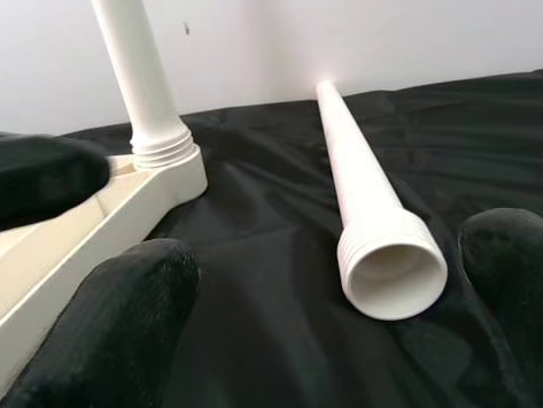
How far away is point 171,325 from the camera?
0.085 m

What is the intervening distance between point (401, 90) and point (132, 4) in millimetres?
323

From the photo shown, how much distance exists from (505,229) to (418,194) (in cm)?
25.0

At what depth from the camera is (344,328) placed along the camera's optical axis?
0.731 ft

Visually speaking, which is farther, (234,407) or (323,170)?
(323,170)

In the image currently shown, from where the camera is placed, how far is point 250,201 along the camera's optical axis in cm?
37.0

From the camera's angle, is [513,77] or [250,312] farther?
[513,77]

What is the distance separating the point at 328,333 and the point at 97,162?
0.444 ft

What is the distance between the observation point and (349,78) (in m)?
0.561

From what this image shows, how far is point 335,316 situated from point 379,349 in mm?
30

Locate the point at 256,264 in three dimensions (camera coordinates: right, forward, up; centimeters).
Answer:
(-0.9, 28.5, -3.7)

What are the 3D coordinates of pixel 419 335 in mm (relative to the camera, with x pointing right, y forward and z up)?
(68, 211, -60)

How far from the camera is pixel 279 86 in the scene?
57.7 centimetres

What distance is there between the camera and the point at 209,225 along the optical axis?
348 millimetres

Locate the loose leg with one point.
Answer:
[374,209]

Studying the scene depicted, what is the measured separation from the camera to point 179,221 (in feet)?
1.199

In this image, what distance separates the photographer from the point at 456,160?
0.371 meters

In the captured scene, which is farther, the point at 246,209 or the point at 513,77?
the point at 513,77
